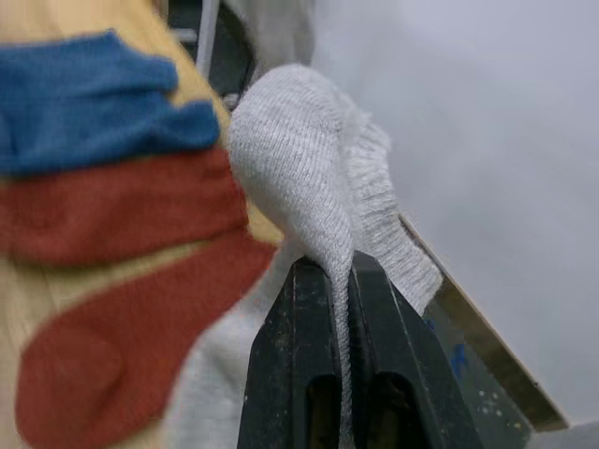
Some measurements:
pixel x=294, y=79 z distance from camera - 9.6 centimeters
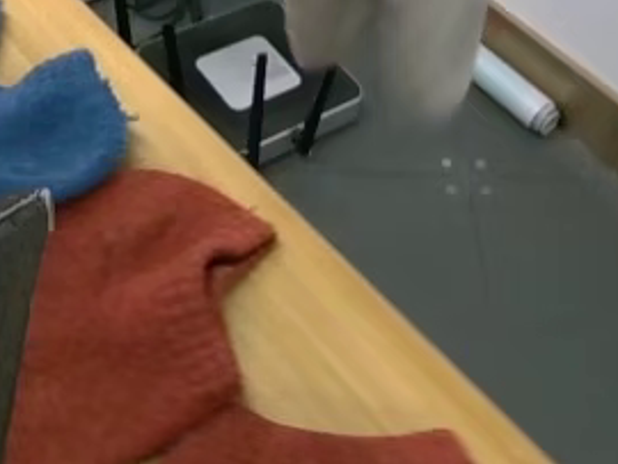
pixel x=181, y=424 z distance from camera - 23.3 centimeters
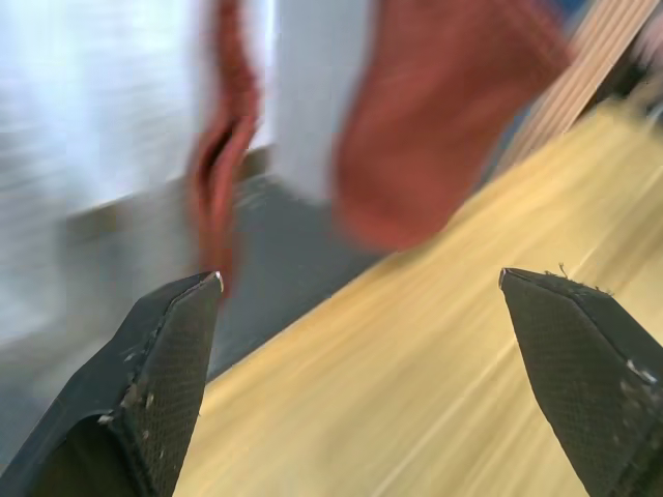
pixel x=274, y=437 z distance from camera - 20.0 centimeters
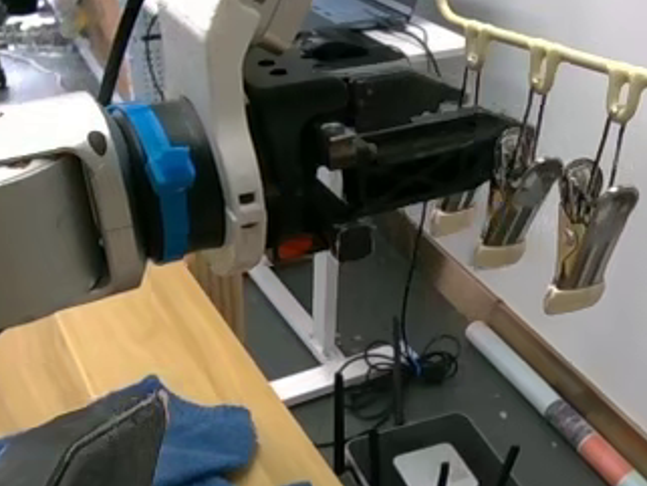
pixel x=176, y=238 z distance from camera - 23.8 centimeters
